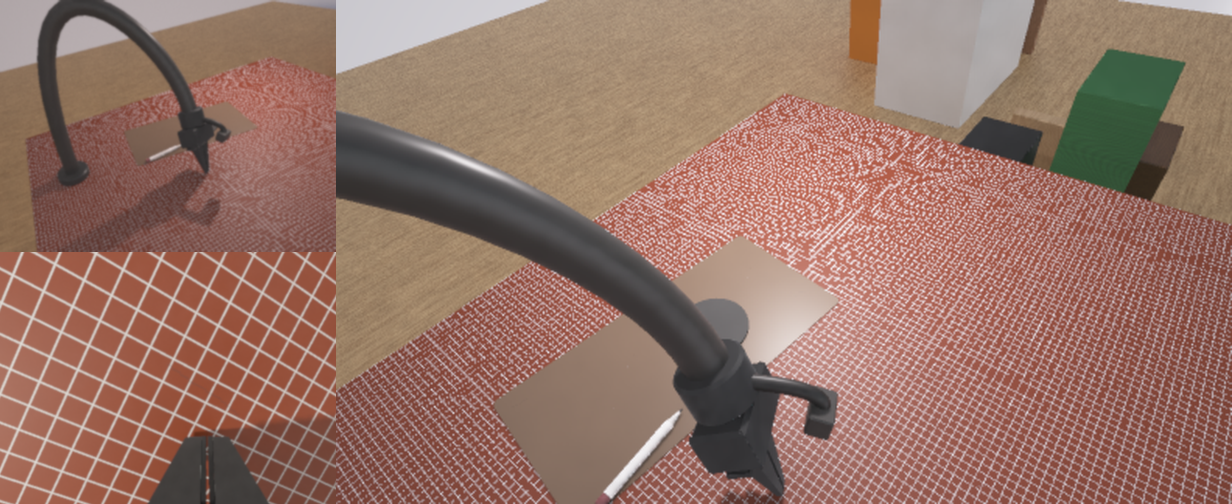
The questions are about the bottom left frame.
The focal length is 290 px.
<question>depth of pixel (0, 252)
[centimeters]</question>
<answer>Around 10.3 cm.</answer>
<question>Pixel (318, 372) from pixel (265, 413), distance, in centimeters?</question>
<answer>Just about 2.8 cm.</answer>
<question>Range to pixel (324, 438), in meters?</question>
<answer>Looks like 0.117 m.</answer>
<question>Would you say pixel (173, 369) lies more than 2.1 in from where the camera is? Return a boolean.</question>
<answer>true</answer>
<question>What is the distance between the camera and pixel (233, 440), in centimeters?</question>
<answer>Roughly 11.4 cm.</answer>
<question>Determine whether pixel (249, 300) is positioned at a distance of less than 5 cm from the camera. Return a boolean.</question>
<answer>false</answer>
